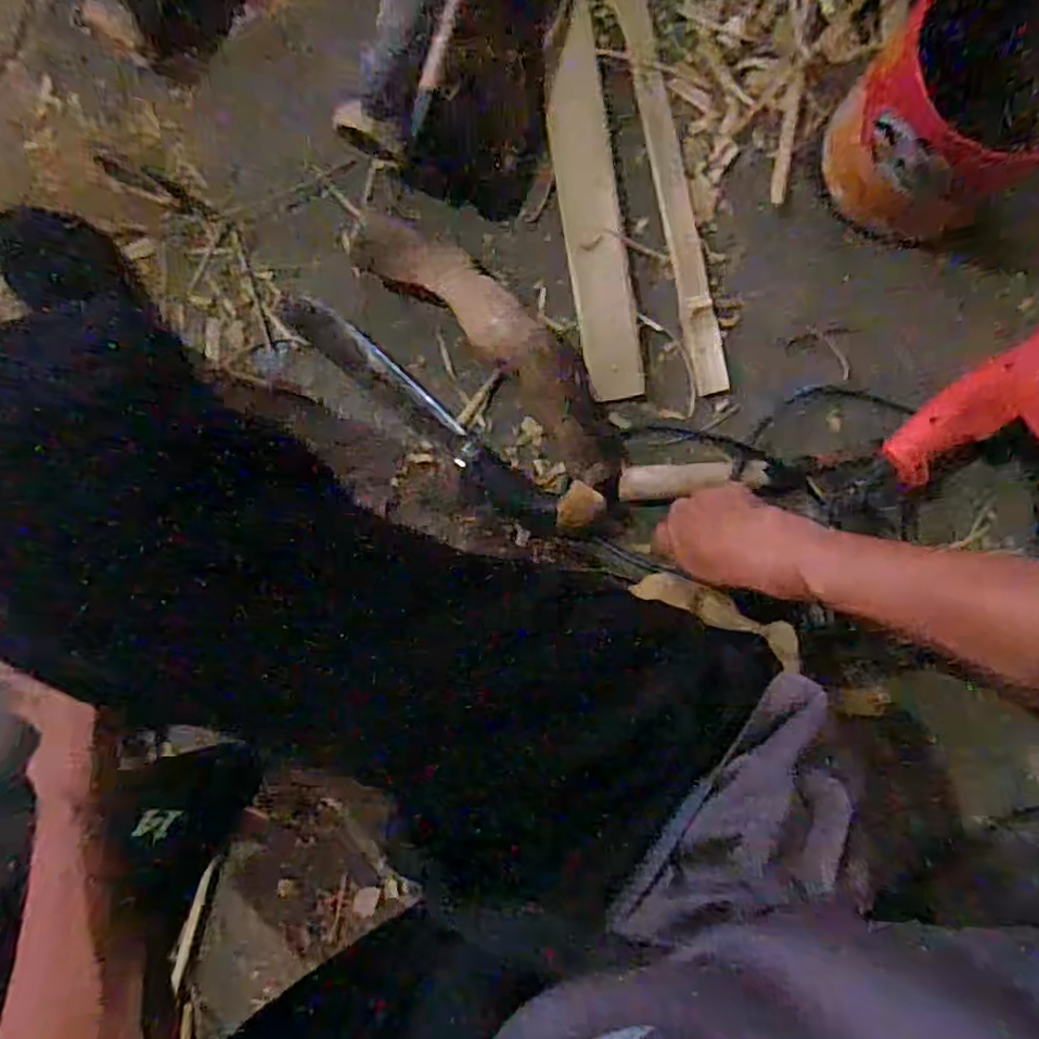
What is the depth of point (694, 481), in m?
0.619
